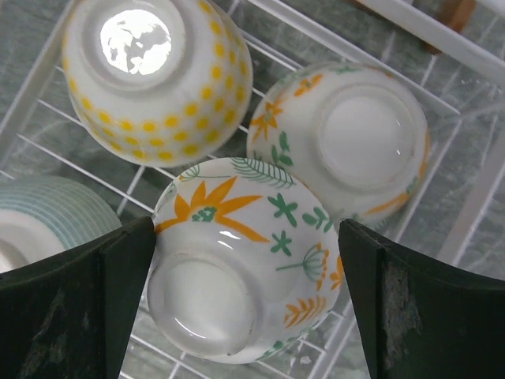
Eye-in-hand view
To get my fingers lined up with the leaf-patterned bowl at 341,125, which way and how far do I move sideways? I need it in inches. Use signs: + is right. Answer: 1.8
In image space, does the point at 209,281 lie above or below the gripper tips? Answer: below
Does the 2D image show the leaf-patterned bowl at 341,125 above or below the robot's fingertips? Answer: above
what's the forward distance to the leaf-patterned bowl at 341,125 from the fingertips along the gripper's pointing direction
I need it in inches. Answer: 1.8
